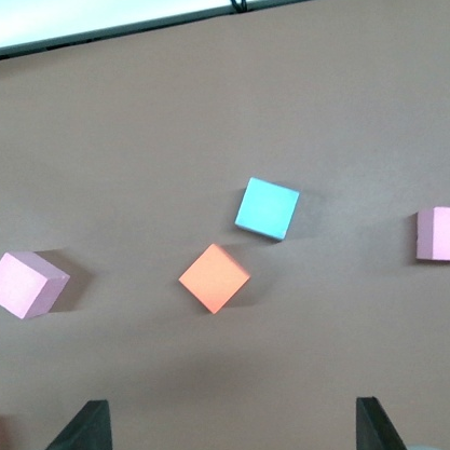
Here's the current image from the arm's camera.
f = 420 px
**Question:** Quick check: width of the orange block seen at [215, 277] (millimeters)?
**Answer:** Around 61 mm, I'd say.

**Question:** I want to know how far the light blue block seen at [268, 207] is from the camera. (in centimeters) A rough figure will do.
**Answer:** It's roughly 50 cm from the lens.

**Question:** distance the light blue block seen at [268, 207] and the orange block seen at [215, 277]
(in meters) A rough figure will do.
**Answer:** roughly 0.10 m

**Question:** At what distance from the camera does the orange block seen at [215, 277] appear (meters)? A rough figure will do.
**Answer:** Looks like 0.49 m.

